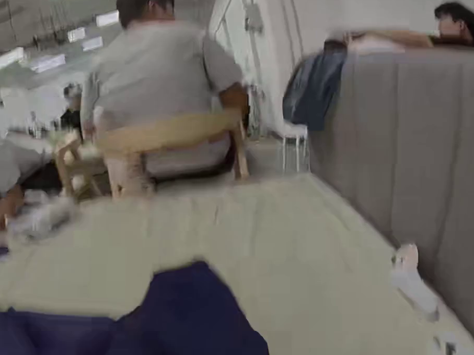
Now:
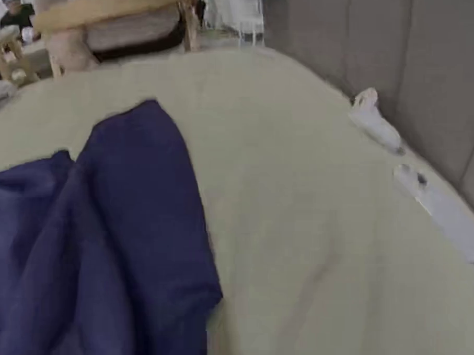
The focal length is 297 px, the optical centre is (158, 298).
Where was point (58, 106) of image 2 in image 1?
[117, 243]
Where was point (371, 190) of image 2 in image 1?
out of view
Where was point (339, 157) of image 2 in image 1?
[375, 334]
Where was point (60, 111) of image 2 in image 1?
[119, 252]
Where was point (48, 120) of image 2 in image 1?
[108, 261]
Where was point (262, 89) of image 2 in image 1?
[308, 242]
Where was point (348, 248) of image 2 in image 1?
out of view
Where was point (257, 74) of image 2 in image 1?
[304, 219]
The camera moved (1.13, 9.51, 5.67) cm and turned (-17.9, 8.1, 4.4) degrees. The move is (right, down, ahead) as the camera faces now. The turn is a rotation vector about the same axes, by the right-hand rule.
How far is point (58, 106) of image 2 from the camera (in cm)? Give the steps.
Match in image 1: (117, 243)
Lens distortion: too large to triangulate
Depth: about 52.1 cm
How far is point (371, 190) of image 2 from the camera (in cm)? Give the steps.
Match in image 1: out of view, so can't triangulate
Depth: about 26.1 cm
